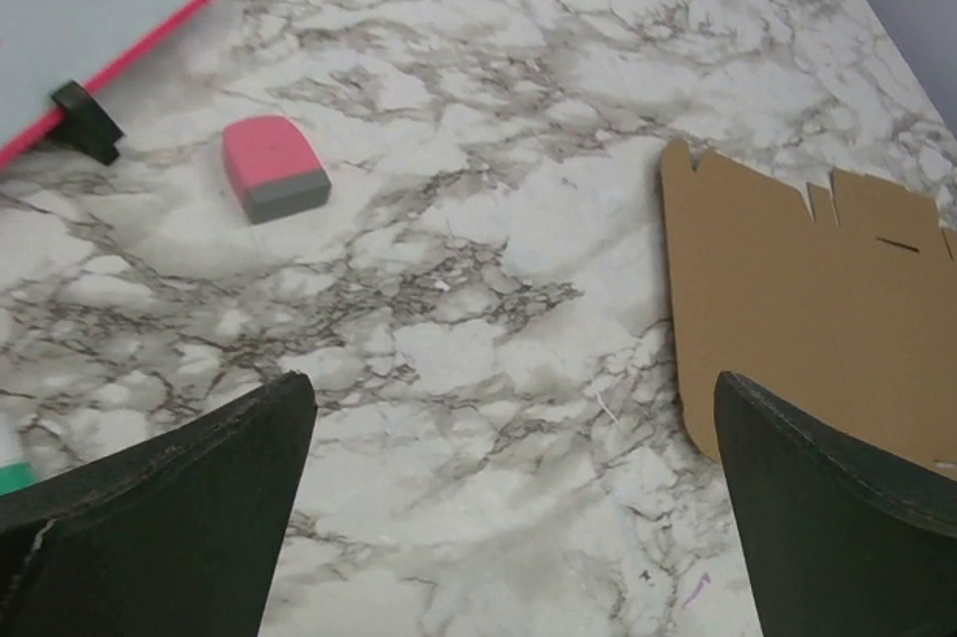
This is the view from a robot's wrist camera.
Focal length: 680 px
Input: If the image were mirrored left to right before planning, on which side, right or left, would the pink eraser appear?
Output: right
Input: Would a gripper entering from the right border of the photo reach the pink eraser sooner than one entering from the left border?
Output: no
